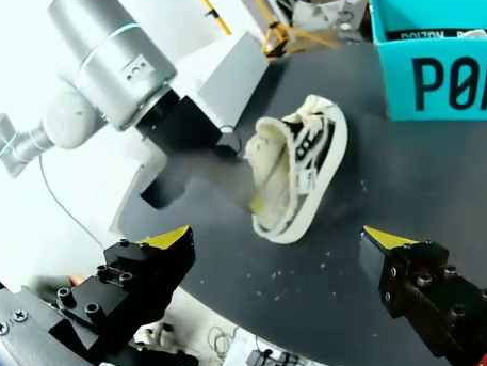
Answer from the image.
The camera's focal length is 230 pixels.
The true width of the shoe seen at (294, 153) is 14 centimeters.
From the look of it, the shoe seen at (294, 153) is 29 centimeters from the camera.
